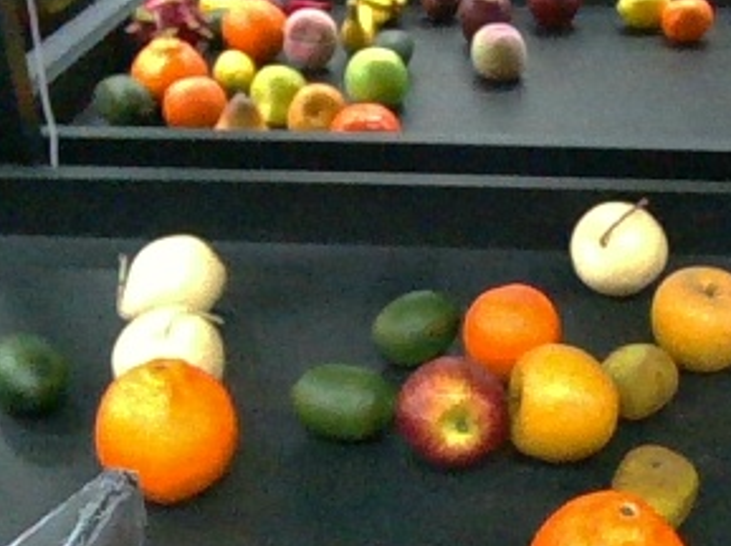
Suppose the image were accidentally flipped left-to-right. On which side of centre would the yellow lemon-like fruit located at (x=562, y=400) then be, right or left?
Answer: Left.
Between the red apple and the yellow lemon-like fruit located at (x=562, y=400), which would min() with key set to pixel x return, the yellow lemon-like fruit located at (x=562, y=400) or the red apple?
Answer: The red apple.
